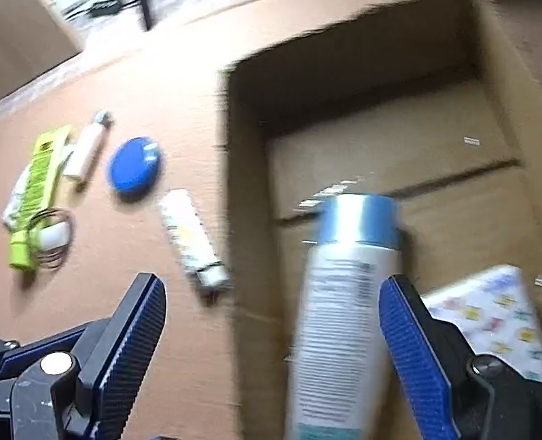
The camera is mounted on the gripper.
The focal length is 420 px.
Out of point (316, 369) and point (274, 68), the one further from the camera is point (274, 68).
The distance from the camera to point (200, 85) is 34cm.
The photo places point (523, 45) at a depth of 24cm.
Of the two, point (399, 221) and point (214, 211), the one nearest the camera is point (399, 221).
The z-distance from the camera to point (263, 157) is 27cm.
